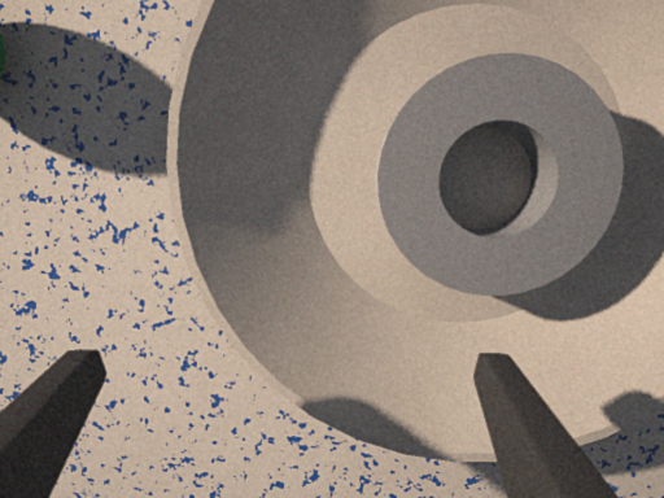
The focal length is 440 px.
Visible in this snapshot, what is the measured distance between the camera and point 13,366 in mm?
165

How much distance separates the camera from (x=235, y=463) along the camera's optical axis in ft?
0.545

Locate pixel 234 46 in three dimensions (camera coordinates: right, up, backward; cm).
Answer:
(-2.7, 5.7, -12.2)

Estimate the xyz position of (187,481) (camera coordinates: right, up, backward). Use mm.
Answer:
(-56, -90, -169)

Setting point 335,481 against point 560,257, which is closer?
point 560,257

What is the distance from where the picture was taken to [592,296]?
0.139 m

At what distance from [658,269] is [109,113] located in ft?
0.596

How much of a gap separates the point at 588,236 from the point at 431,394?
0.066 meters

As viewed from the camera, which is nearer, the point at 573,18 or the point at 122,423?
the point at 573,18

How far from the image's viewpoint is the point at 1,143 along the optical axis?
150 millimetres

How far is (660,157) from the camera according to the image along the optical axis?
0.130 meters

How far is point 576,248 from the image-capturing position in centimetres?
12.1

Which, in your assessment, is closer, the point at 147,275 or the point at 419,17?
the point at 419,17

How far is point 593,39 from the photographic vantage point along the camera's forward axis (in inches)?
5.03

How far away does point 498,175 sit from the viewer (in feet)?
0.451

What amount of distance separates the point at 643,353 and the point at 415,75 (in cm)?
10.8

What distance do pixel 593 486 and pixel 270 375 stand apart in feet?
0.289

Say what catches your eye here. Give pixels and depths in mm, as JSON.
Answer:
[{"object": "plate", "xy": [327, 250], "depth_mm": 145}]
